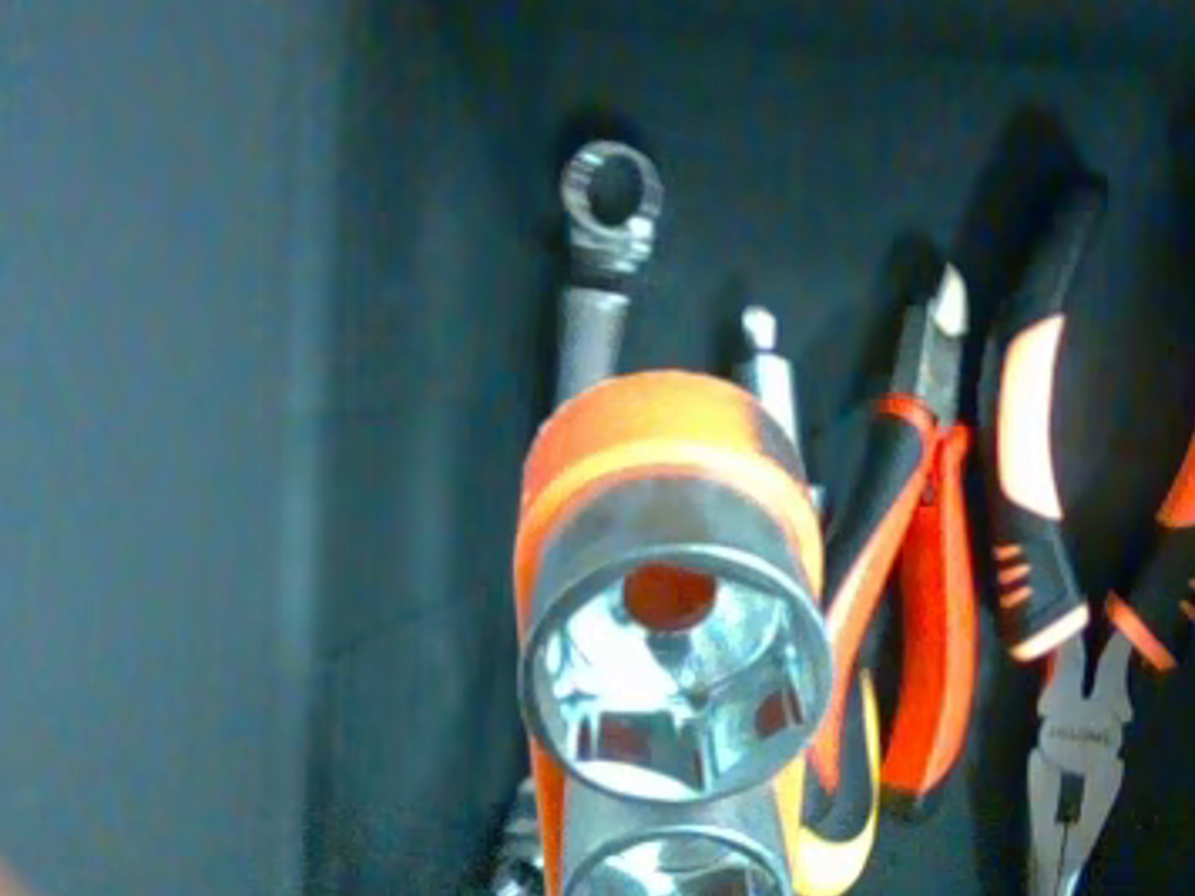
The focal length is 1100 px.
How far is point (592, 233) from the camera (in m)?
0.22
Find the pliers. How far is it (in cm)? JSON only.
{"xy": [897, 531], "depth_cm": 21.3}
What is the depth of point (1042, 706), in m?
0.23
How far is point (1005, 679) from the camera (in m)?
0.23
